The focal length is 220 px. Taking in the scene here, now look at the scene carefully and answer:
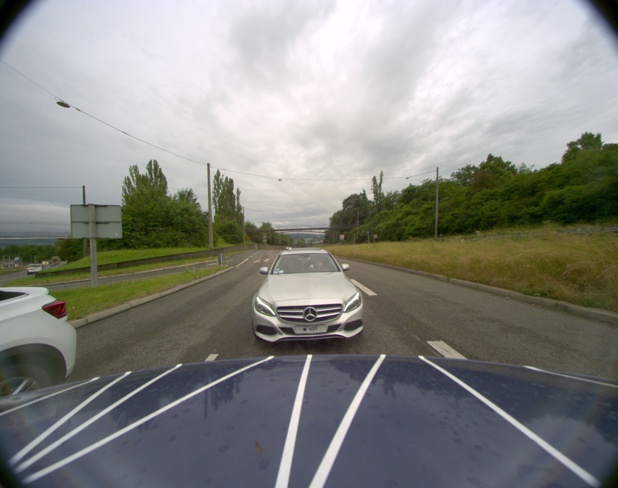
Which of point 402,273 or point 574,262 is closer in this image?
point 574,262

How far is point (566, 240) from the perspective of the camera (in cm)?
690

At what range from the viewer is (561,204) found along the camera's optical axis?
765 inches

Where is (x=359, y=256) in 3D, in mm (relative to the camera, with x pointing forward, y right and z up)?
(19063, 4312, -888)

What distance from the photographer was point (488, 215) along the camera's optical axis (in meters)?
26.1

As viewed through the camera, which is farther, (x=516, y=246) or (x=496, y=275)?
(x=516, y=246)

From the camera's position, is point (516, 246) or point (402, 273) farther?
point (402, 273)

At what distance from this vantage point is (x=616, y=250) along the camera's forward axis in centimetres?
491

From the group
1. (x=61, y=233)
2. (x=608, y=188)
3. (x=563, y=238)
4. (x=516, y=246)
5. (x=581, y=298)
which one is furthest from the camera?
(x=61, y=233)

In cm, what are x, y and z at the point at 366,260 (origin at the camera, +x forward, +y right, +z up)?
(1716, 446, -109)

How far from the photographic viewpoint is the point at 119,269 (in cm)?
1872

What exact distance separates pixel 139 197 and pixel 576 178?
5104 centimetres

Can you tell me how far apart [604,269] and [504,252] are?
276 centimetres

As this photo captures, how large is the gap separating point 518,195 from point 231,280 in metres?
32.3

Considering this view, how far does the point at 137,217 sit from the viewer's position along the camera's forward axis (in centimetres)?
2697

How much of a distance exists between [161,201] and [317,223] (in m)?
52.1

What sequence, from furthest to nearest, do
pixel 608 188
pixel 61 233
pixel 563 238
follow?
pixel 61 233 > pixel 608 188 > pixel 563 238

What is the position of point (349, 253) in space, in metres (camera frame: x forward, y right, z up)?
(21.26, 3.83, -0.73)

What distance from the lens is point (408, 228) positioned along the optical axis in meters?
41.9

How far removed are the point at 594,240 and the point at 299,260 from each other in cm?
821

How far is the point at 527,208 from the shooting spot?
2323 centimetres

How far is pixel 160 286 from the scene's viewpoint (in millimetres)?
8652

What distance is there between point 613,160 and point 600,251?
82.5ft
